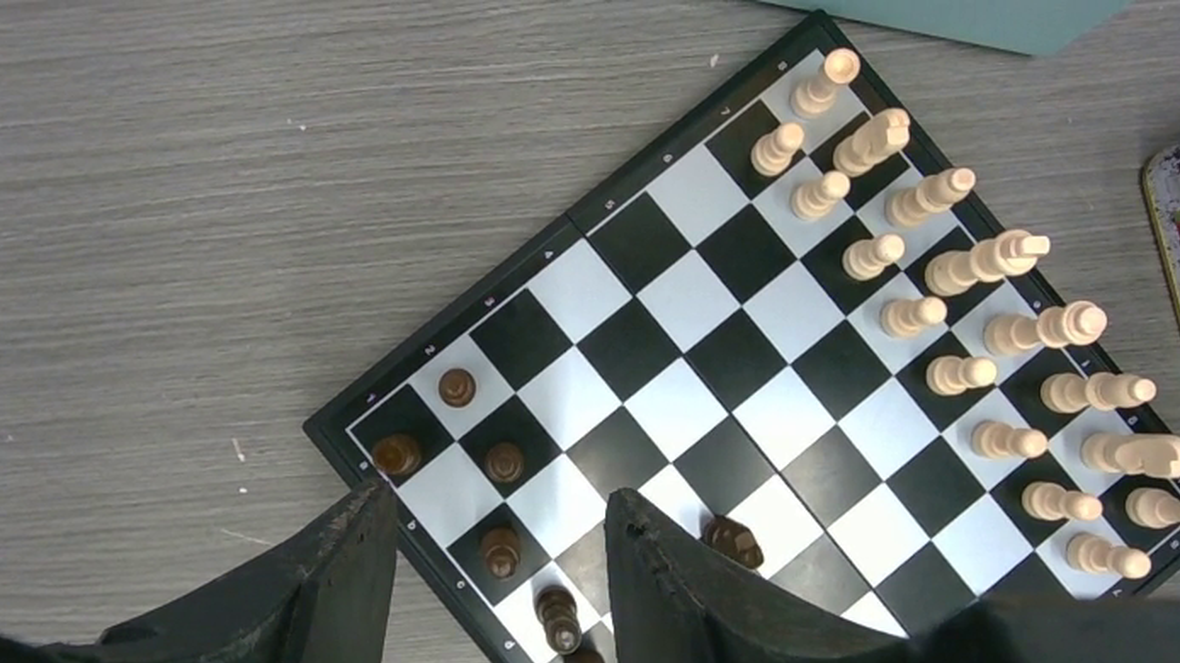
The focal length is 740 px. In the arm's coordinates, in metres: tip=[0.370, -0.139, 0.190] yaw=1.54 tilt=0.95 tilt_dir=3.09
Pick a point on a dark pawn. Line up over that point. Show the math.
Dark pawn: pixel (728, 527)
Spot straight below the gripper: (493, 485)
Error right in the picture ≈ 0.094 m
Error up in the picture ≈ -0.017 m
Picture right, in the arm's axes = (cos(yaw), sin(yaw)) = (cos(1.54), sin(1.54)) = (0.031, 1.000)
Picture up, in the arm's axes = (-sin(yaw), cos(yaw)) = (-1.000, 0.031)
Move = error right · picture right + error up · picture up = 0.094 · (0.031, 1.000) + (-0.017) · (-1.000, 0.031) = (0.020, 0.093) m
New position = tip + move = (0.370, -0.139) + (0.020, 0.093) = (0.390, -0.046) m
Distance to move = √(0.020² + 0.093²) = 0.095 m
Lined up before moving (within 0.02 m)? 0.095 ≥ 0.02, so no
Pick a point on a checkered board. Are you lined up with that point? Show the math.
Checkered board: pixel (677, 352)
Spot straight below the gripper: (493, 485)
Error right in the picture ≈ 0.076 m
Error up in the picture ≈ 0.054 m
Picture right, in the arm's axes = (cos(yaw), sin(yaw)) = (cos(1.54), sin(1.54)) = (0.031, 1.000)
Picture up, in the arm's axes = (-sin(yaw), cos(yaw)) = (-1.000, 0.031)
Move = error right · picture right + error up · picture up = 0.076 · (0.031, 1.000) + 0.054 · (-1.000, 0.031) = (-0.052, 0.078) m
New position = tip + move = (0.370, -0.139) + (-0.052, 0.078) = (0.318, -0.061) m
Distance to move = √((-0.052)² + 0.078²) = 0.094 m
Lined up (within 0.02 m)? 0.094 ≥ 0.02, so no
